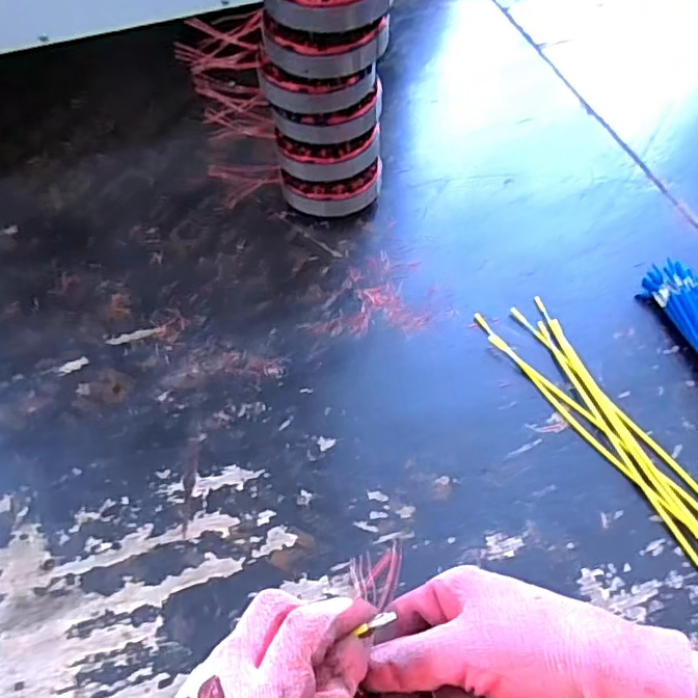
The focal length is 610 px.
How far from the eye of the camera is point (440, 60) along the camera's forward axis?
0.68 meters

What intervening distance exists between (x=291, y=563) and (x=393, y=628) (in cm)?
7.8

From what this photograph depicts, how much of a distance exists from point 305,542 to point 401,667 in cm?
10.9

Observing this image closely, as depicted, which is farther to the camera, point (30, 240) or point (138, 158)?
point (138, 158)

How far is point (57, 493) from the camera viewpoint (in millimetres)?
385

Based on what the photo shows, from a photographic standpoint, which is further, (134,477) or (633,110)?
(633,110)

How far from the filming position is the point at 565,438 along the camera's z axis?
402mm

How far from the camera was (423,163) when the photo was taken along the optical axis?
1.916 ft

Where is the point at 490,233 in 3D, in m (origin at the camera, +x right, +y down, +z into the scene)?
(0.120, -0.097, 0.523)

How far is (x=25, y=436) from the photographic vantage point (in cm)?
41.2

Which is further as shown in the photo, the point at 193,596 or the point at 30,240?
the point at 30,240

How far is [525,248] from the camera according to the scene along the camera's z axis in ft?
1.68

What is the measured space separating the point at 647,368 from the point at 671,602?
166 mm

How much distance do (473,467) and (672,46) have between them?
1.823 feet

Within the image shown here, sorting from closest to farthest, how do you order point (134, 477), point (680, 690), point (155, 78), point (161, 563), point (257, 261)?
point (680, 690) < point (161, 563) < point (134, 477) < point (257, 261) < point (155, 78)

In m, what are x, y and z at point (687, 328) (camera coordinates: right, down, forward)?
(0.243, -0.014, 0.441)

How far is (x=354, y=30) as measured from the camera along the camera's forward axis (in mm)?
419

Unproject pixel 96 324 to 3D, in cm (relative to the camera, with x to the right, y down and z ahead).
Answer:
(-19.6, -1.8, 47.4)

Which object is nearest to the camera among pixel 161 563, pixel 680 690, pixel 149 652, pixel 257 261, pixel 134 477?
pixel 680 690

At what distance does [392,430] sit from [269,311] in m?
0.14

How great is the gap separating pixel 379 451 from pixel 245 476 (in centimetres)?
8.9

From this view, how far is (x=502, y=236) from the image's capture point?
520 mm

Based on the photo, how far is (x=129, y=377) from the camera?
1.451ft
